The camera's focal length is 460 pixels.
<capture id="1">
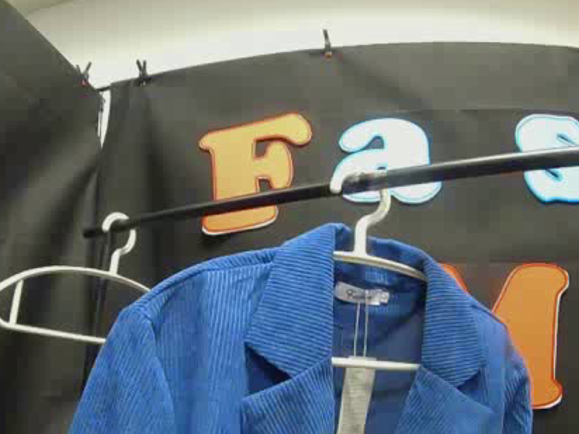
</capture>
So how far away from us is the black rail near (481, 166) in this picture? 360 mm
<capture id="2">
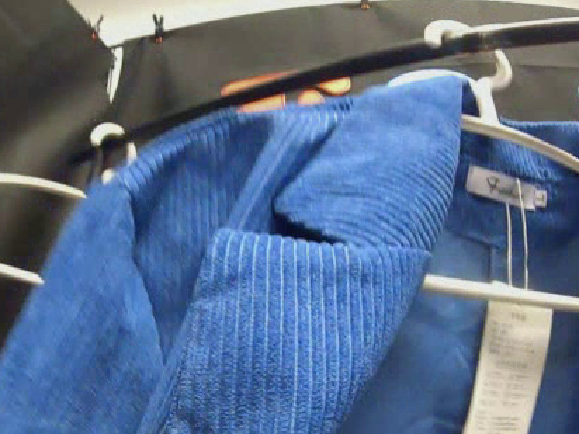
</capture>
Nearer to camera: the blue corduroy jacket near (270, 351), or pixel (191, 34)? the blue corduroy jacket near (270, 351)
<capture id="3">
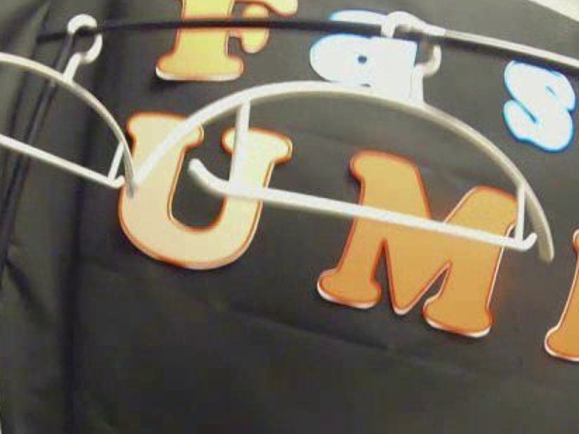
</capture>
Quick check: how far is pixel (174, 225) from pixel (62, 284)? 296 mm
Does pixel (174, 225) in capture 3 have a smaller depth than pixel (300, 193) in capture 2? no
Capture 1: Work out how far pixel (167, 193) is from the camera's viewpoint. 1076 mm
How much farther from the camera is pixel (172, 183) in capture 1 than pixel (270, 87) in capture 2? 764 mm
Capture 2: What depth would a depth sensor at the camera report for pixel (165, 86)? 1031 mm
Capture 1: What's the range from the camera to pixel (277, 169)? 1018 mm
